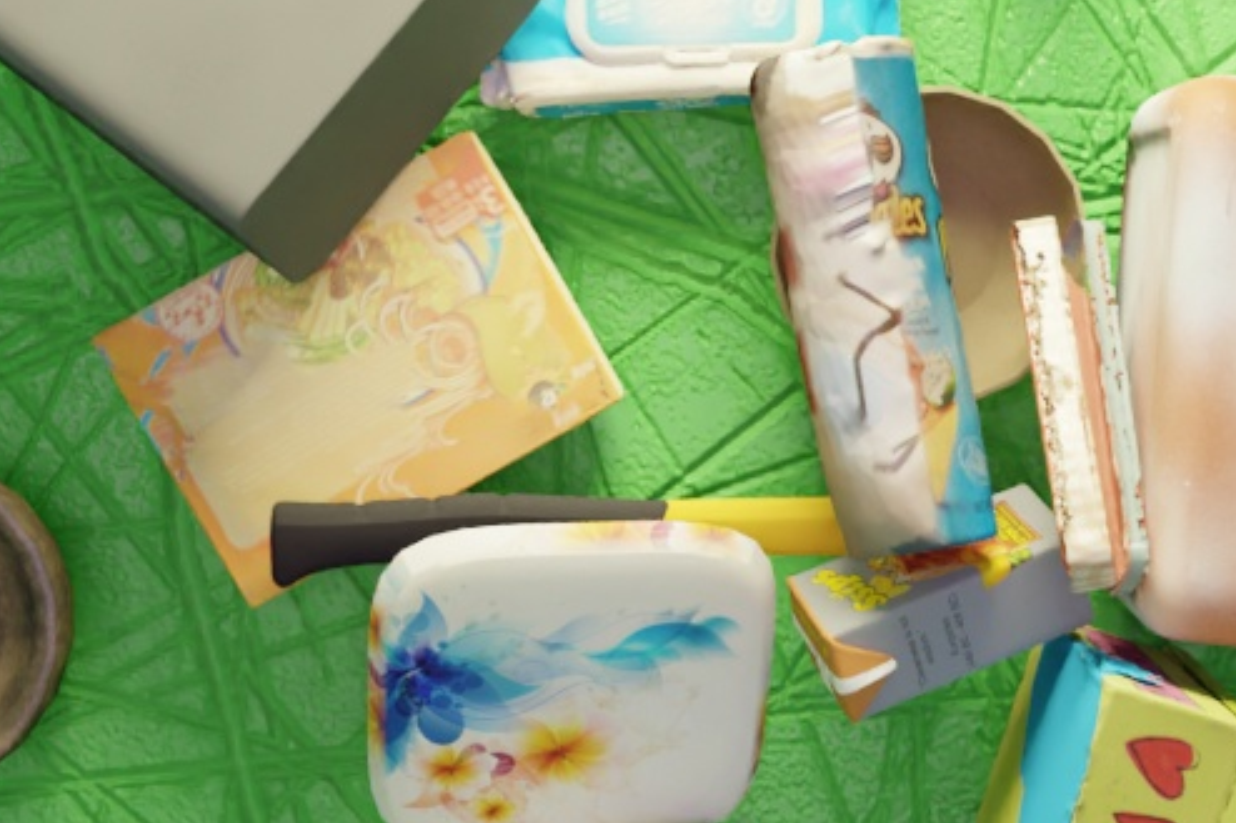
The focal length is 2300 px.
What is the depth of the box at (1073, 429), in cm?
102.1
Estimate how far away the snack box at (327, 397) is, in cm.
107.4
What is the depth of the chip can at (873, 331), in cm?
102.3
